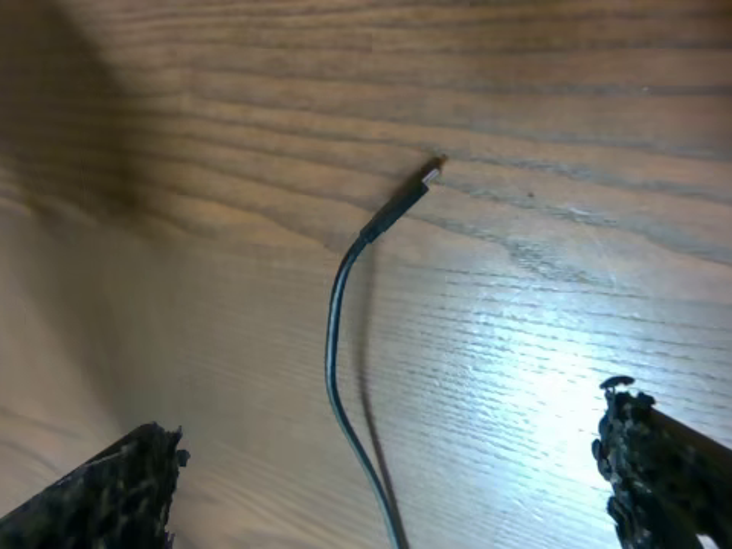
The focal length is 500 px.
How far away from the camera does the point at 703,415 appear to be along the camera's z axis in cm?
16.1

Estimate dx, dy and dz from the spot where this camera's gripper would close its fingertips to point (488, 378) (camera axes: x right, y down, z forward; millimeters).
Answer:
(49, 7, 102)

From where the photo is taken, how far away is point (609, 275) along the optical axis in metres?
0.163

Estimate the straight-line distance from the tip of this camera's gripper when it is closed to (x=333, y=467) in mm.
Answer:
176

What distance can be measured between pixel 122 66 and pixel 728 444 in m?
0.299

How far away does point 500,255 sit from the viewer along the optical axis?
0.179 m

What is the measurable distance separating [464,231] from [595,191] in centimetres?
4.6

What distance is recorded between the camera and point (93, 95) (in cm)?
26.1

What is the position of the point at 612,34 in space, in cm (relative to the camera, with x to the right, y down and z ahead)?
(7.2, -7.0, 14.2)

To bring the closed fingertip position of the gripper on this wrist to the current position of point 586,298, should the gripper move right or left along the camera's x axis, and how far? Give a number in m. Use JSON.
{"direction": "right", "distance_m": 0.075}

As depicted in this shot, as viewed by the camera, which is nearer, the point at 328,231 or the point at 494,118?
the point at 494,118

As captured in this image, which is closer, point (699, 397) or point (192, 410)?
point (699, 397)

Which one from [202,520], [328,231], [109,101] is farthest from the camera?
[202,520]

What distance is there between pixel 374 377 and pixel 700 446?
0.529 feet

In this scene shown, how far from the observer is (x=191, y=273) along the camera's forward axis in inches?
10.44

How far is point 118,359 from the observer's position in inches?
12.95

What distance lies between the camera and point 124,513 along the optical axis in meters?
0.080

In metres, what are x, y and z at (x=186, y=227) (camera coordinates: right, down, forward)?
(-0.093, -0.024, 0.257)

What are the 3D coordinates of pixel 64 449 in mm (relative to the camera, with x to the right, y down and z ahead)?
(-253, 147, 415)

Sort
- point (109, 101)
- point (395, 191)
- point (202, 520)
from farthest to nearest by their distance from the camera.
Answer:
1. point (202, 520)
2. point (109, 101)
3. point (395, 191)

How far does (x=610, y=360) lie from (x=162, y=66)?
0.229 meters

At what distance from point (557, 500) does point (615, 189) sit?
126 mm

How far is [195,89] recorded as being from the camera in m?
0.225

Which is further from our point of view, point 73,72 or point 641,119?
point 73,72

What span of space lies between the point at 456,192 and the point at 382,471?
0.467 feet

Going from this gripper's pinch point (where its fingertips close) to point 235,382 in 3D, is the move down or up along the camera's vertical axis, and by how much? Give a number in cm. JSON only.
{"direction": "down", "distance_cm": 2.5}

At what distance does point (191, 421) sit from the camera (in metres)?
0.308
